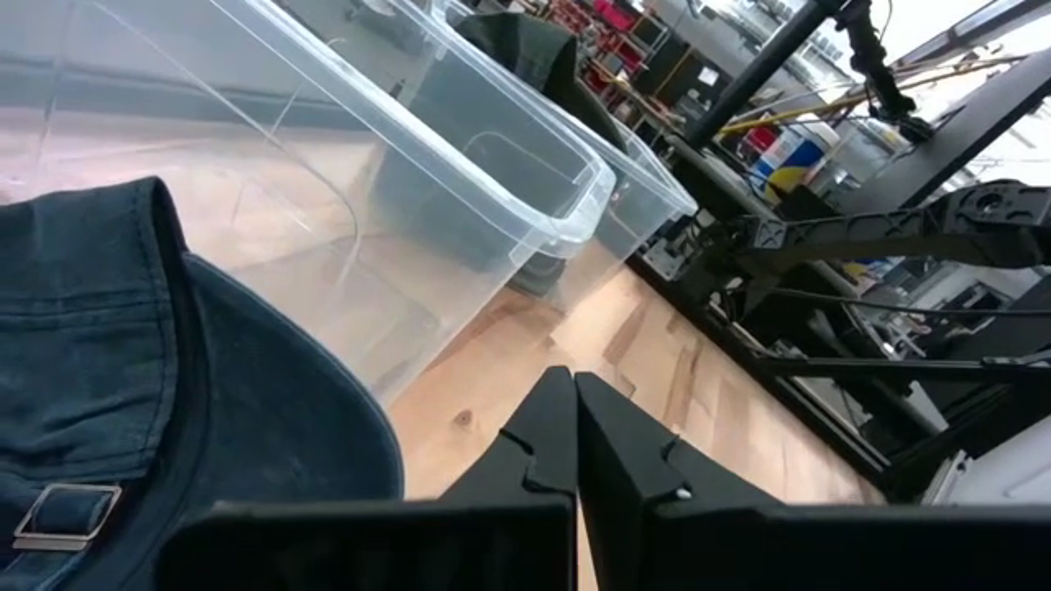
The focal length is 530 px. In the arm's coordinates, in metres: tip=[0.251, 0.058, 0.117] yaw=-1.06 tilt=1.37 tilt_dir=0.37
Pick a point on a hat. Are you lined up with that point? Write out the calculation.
Hat: pixel (181, 407)
Spot straight below the gripper: below the image
Gap right in the image: about -0.078 m
Gap up in the image: about 0.053 m
Image right, in the arm's axes = (cos(yaw), sin(yaw)) = (cos(-1.06), sin(-1.06)) = (0.489, -0.872)
Image up, in the arm's axes = (-sin(yaw), cos(yaw)) = (0.872, 0.489)
Move = gap right * image right + gap up * image up = -0.078 * (0.489, -0.872) + 0.053 * (0.872, 0.489) = (0.008, 0.094) m
Target = tip + move = (0.251, 0.058) + (0.008, 0.094) = (0.259, 0.152) m
Distance to move = sqrt(0.008^2 + 0.094^2) = 0.094 m
Lined up (within 0.02 m)? 0.094 >= 0.02, so no
